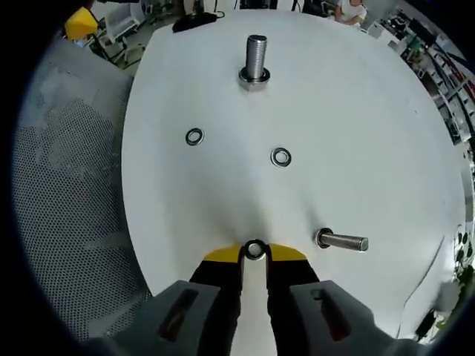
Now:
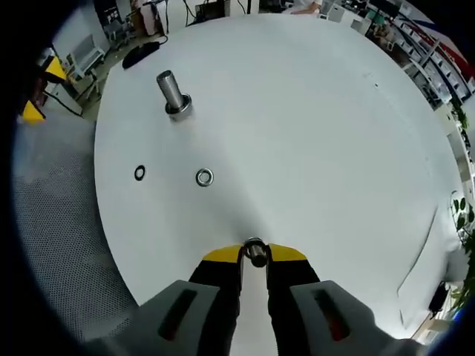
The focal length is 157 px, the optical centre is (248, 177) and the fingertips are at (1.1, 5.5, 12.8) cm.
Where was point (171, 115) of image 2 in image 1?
[244, 83]
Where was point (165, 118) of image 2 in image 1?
[231, 87]
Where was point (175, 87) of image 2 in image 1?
[263, 55]
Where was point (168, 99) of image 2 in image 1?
[248, 65]
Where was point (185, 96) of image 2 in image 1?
[265, 69]
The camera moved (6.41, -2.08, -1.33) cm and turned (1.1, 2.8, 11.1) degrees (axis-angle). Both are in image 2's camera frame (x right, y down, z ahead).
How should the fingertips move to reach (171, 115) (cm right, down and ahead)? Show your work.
Match in image 1: (244, 83)
Lens distortion: too large to triangulate
Depth by eye ≈ 16.8 cm
Right of the camera ≈ -9.5 cm
Down from the camera ≈ -7.7 cm
From the fingertips = (right, down, depth) - fingertips = (-9.5, -7.7, 16.8) - (1.1, 5.5, 12.8) = (-10.6, -13.2, 4.0) cm
If I closed now, would that point be between the fingertips? no
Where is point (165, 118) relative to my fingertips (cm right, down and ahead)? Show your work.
Match in image 1: (231, 87)
Lens distortion: too large to triangulate
Depth by eye ≈ 18.2 cm
Right of the camera ≈ -11.4 cm
Down from the camera ≈ -8.1 cm
From the fingertips = (right, down, depth) - fingertips = (-11.4, -8.1, 18.2) - (1.1, 5.5, 12.8) = (-12.5, -13.6, 5.4) cm
If I closed now, would that point be between the fingertips? no
